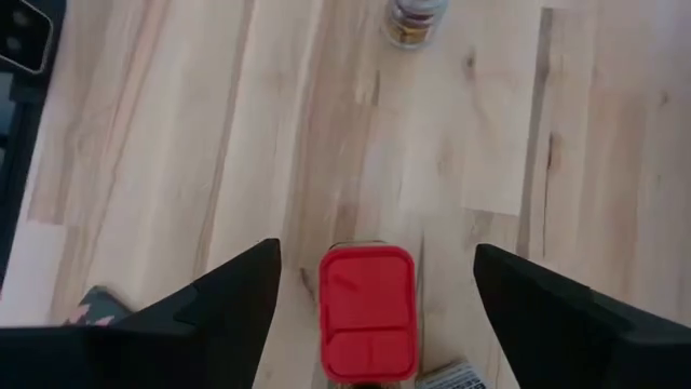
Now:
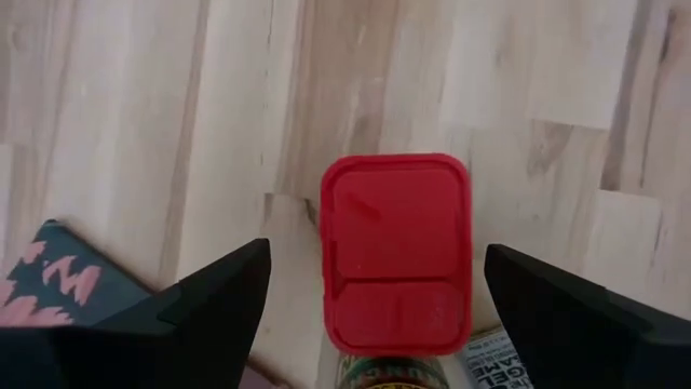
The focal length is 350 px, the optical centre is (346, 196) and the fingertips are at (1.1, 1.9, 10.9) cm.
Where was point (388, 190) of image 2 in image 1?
[362, 271]
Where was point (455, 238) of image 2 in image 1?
[405, 301]
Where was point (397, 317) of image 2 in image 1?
[370, 354]
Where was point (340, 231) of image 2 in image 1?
[331, 298]
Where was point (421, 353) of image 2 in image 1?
[385, 380]
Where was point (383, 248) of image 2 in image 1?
[360, 309]
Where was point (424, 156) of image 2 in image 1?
[385, 247]
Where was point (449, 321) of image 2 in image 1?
[404, 357]
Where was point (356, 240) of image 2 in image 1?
[342, 304]
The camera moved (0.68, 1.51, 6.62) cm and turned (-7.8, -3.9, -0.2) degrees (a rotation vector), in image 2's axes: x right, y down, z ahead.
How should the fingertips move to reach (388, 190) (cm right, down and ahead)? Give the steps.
In image 1: (362, 271)
Lens distortion: small
With the camera's turn undone = (362, 271) rotated by (7.8, 3.9, 0.2) degrees = (385, 223)
Shift in y = 223 − 190 = 33 px
Pixels from centre = 223 − 196 = 27 px
Depth = (focal length × move down − pixels from centre × move ahead) ÷ shift = (350 × 1.51 − 27 × 6.62) ÷ 33 = (528.5 − 178.74) ÷ 33 = 349.76 ÷ 33 = 10.6 cm
Right of the camera = (x − centre x) × depth ÷ focal length = (388 − 346) × 10.6 ÷ 350 = 1.3 cm
Down from the camera = (y − centre y) × depth ÷ focal length = (190 − 196) × 10.6 ÷ 350 = -0.2 cm
Offset = (right, down, depth) − fingertips = (1.3, -0.2, 10.6) − (1.1, 1.9, 10.9) = (0.2, -2.1, -0.3) cm
Between the fingers? no
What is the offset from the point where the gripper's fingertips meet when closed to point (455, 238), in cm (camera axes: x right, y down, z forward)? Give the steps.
In image 1: (405, 301)
Lens distortion: small
With the camera's turn undone = (405, 301) rotated by (7.8, 3.9, 0.2) degrees = (427, 252)
Shift in x = 427 − 455 = -28 px
Pixels from centre = 427 − 346 = 81 px
Depth = (focal length × move right − pixels from centre × move ahead) ÷ shift = (350 × 0.68 − 81 × 6.62) ÷ (-28) = (238 − 536.22) ÷ (-28) = -298.22 ÷ (-28) = 10.7 cm
Right of the camera = (x − centre x) × depth ÷ focal length = (455 − 346) × 10.7 ÷ 350 = 3.3 cm
Down from the camera = (y − centre y) × depth ÷ focal length = (238 − 196) × 10.7 ÷ 350 = 1.3 cm
Offset = (right, down, depth) − fingertips = (3.3, 1.3, 10.7) − (1.1, 1.9, 10.9) = (2.2, -0.6, -0.2) cm
Between the fingers? maybe
